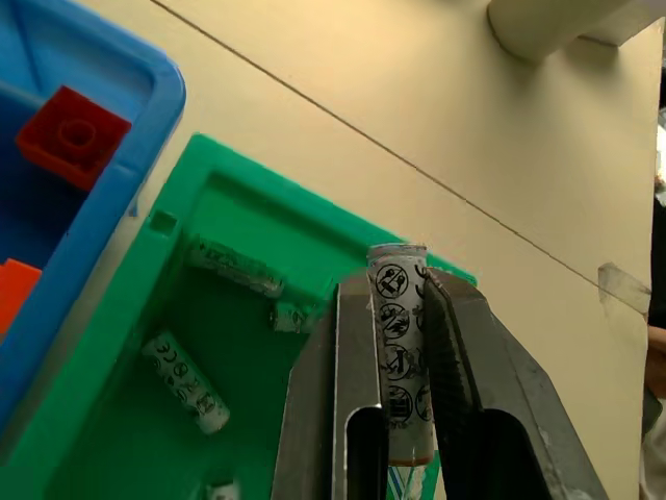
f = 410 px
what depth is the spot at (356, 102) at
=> About 27.4 centimetres
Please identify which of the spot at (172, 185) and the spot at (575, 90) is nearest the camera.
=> The spot at (172, 185)
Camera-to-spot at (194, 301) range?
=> About 18.5 centimetres
